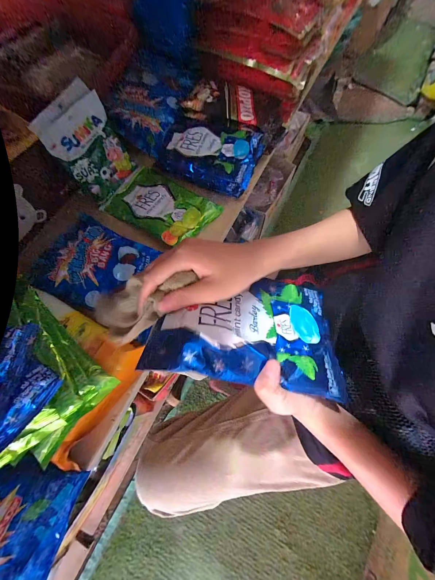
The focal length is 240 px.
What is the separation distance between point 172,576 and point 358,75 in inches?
96.97

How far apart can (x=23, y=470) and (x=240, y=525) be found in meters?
0.75

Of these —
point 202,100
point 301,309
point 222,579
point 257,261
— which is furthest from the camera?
point 222,579

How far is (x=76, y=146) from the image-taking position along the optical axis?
0.44 metres

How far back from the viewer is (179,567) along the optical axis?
28.87 inches

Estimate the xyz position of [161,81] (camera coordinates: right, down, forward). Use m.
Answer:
(-0.125, -0.460, 0.537)

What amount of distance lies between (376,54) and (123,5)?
177.8 cm

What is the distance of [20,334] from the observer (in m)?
0.24

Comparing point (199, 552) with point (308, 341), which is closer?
point (308, 341)

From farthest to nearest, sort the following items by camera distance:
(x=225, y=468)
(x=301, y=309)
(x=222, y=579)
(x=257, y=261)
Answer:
(x=222, y=579), (x=225, y=468), (x=301, y=309), (x=257, y=261)

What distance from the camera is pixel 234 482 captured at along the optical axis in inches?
14.50

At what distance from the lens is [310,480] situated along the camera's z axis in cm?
36.7

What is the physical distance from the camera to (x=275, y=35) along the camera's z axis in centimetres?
47.5

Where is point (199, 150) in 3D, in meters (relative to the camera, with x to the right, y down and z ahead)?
(-0.037, -0.284, 0.494)

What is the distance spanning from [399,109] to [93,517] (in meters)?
2.34

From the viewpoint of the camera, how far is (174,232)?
465 mm

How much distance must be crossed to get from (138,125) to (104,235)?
27.7 cm

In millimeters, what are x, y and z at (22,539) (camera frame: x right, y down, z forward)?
(-229, 294, 286)

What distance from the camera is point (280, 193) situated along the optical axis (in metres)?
0.88

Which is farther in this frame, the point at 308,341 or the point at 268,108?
the point at 268,108

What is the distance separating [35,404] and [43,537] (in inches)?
7.97

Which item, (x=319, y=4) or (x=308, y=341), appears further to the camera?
(x=319, y=4)

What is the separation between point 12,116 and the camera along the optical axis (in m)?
0.39
